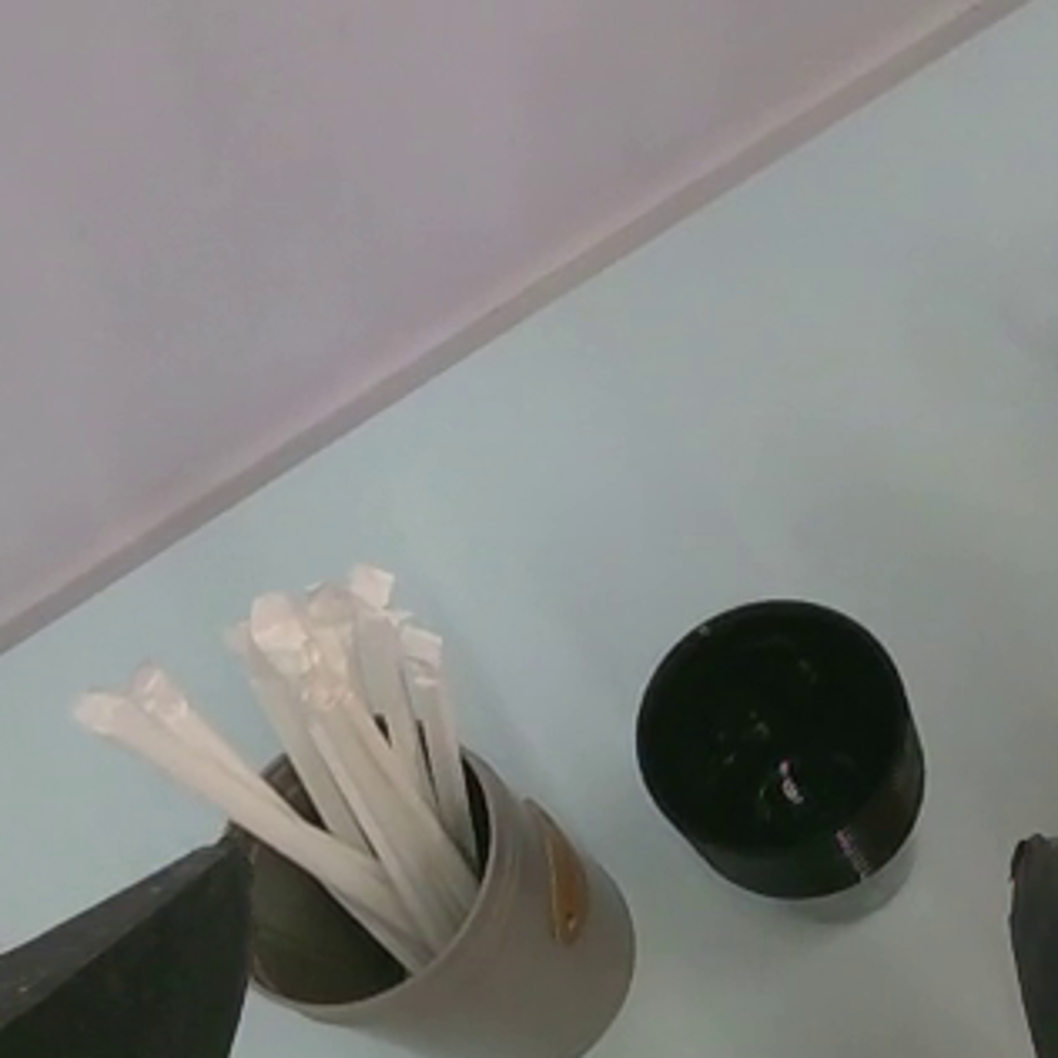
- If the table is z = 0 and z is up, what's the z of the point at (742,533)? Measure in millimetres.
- ~0 millimetres
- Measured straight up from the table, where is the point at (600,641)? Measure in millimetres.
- ~0 millimetres
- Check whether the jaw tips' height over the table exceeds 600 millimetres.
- no
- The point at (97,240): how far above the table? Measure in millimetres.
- ~158 millimetres
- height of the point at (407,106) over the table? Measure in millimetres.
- ~130 millimetres
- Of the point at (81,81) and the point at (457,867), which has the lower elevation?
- the point at (457,867)
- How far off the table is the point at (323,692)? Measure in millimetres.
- ~194 millimetres
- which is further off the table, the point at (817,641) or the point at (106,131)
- the point at (106,131)
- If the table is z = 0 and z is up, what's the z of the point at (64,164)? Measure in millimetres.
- ~196 millimetres
